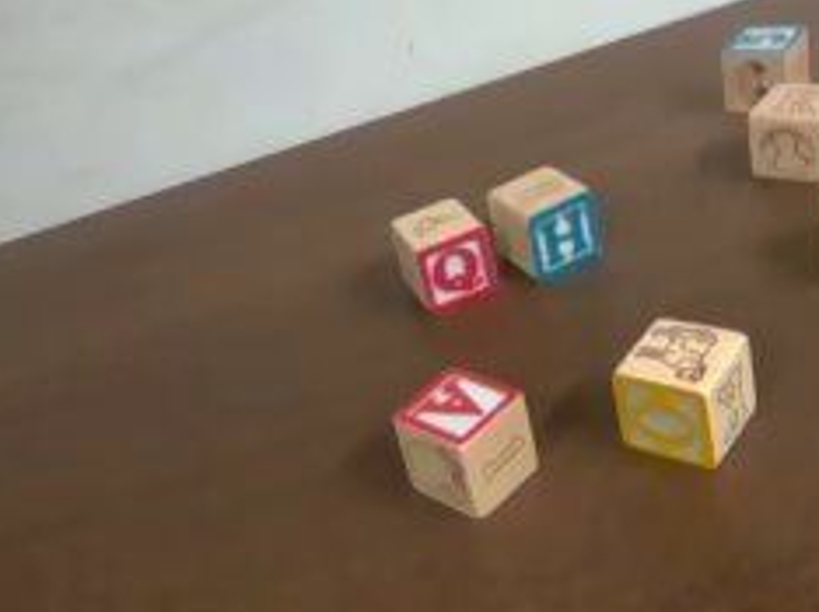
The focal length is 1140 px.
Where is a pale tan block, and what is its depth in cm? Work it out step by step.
Pixel: (460, 428)
Endpoints: (420, 391), (516, 488)
Size in pixels = √((516 - 420)² + (488 - 391)²) = 136 px
Physical size ≈ 4.2 cm
Distance = focal length × physical size / size in pixels = 1140 × 4.2 / 136 = 35.2 cm
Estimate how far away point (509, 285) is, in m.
0.457
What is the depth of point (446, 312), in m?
0.453
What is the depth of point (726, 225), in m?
0.449
